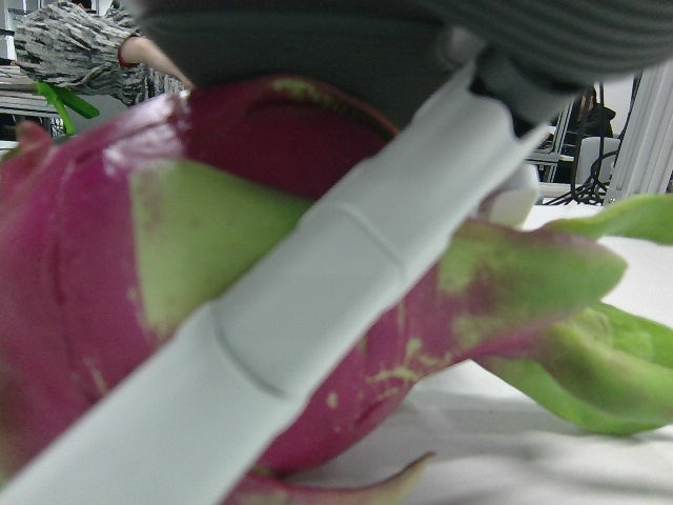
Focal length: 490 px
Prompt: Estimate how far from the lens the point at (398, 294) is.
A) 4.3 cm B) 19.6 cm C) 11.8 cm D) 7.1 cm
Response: D

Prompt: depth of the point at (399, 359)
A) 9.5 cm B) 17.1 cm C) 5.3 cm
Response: A

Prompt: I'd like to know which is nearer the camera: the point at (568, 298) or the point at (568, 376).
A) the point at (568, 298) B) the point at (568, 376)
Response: A

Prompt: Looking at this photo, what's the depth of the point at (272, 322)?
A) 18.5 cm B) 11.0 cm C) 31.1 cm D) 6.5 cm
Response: D

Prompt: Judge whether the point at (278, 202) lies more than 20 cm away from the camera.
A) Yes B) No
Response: B

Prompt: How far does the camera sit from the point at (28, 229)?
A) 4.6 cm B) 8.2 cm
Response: B

